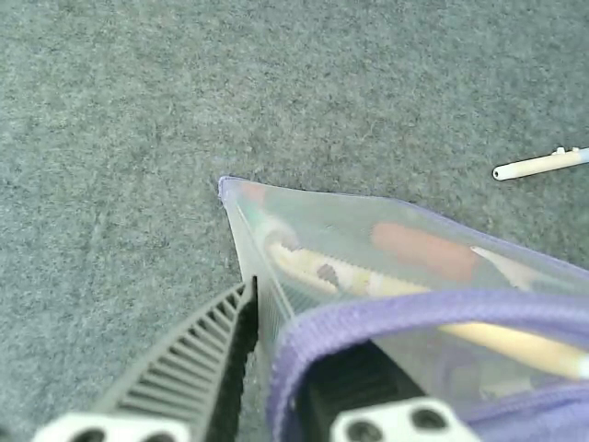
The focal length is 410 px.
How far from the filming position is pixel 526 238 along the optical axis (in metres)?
0.325

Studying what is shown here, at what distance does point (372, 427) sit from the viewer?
0.072 m

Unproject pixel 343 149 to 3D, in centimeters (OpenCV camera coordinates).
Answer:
(3.8, -5.4, 31.3)

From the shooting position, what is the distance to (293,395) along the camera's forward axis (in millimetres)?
95

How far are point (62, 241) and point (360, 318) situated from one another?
22.3 cm

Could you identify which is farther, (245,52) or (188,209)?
(245,52)

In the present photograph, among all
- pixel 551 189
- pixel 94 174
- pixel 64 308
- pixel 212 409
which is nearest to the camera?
pixel 212 409

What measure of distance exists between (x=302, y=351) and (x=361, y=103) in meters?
0.269

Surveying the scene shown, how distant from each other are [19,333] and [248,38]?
0.253m

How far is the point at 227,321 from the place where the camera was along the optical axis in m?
0.112

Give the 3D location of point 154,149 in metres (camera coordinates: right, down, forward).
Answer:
(-0.094, -0.049, 0.283)

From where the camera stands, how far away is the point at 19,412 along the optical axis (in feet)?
0.746

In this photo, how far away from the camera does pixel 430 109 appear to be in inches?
13.35

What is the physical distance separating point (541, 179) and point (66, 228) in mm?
357

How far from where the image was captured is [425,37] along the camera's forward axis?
358mm

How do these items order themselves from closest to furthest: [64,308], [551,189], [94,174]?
[64,308]
[94,174]
[551,189]

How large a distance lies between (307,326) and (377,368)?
0.058 ft

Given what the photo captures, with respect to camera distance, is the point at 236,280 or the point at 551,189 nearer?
the point at 236,280

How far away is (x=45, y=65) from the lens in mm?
282

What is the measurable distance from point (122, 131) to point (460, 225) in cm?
25.2

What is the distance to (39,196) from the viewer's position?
0.259m

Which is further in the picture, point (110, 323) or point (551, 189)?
point (551, 189)

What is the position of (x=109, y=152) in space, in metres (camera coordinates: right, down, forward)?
(-0.122, -0.046, 0.276)
